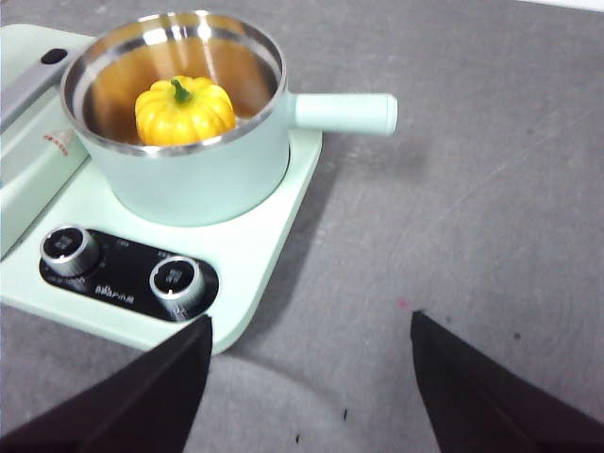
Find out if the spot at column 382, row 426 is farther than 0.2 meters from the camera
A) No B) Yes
B
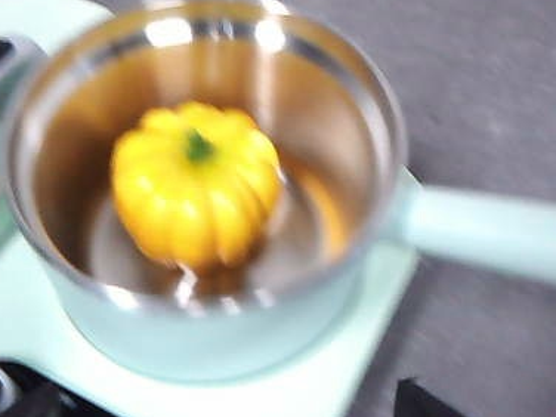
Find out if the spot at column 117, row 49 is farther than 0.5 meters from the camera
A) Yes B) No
B
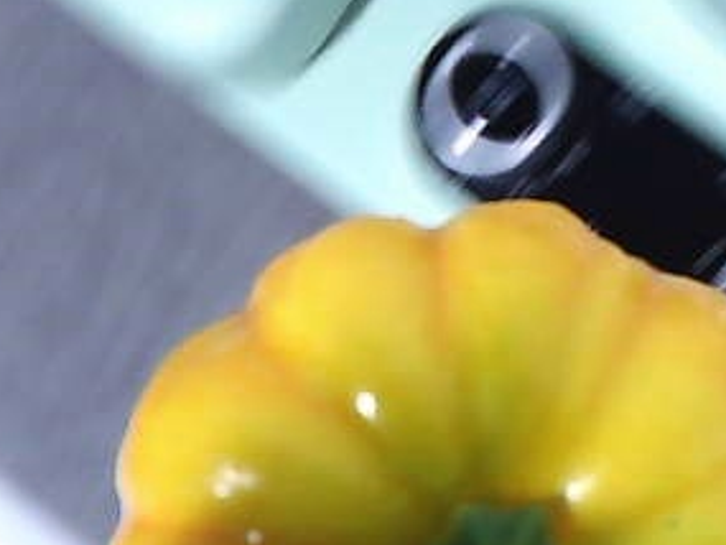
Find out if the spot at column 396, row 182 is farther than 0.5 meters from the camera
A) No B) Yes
A
